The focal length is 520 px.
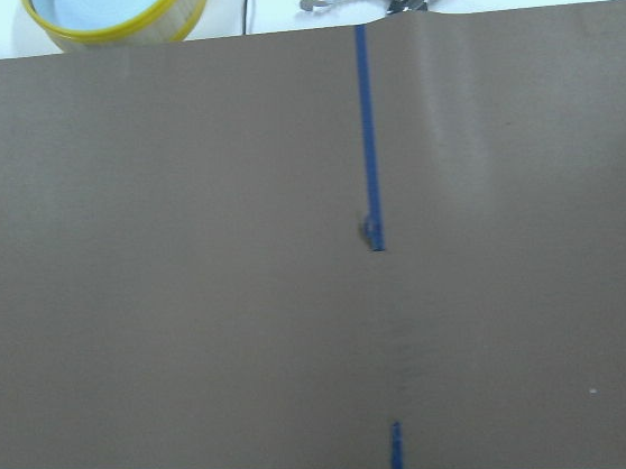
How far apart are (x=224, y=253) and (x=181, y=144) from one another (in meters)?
0.115

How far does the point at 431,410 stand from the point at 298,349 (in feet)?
0.367

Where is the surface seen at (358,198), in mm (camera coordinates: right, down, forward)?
(39, -31, 452)

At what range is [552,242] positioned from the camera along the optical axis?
0.425 m

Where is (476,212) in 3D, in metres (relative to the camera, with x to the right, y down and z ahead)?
(0.136, -0.018, 0.439)

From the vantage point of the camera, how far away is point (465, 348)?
0.408m

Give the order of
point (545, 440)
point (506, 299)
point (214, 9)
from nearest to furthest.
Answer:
point (545, 440)
point (506, 299)
point (214, 9)

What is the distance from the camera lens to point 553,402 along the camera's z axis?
1.280 feet

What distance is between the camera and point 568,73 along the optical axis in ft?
1.527

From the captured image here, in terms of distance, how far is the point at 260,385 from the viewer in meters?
0.415

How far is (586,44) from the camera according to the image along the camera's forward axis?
472 millimetres

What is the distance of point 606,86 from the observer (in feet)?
1.504

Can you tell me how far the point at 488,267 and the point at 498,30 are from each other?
0.726 feet

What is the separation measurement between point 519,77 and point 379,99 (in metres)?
0.123

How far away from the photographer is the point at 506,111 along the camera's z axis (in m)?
0.461

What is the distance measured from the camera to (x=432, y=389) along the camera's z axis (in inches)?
15.80

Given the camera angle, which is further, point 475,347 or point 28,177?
point 28,177

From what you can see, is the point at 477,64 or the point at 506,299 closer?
the point at 506,299

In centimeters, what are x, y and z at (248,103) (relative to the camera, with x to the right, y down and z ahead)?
(-6.0, -12.2, 48.8)

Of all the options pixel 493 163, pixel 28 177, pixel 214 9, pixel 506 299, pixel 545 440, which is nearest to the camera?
pixel 545 440

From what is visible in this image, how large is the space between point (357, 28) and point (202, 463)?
1.336 ft

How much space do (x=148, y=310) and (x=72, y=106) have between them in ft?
0.731

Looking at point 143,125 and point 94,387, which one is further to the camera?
point 143,125
